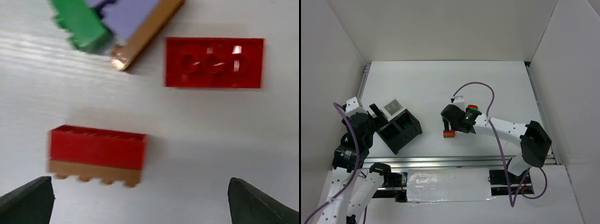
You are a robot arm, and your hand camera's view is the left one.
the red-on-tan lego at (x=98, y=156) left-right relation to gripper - left
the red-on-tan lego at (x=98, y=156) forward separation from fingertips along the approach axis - 5cm
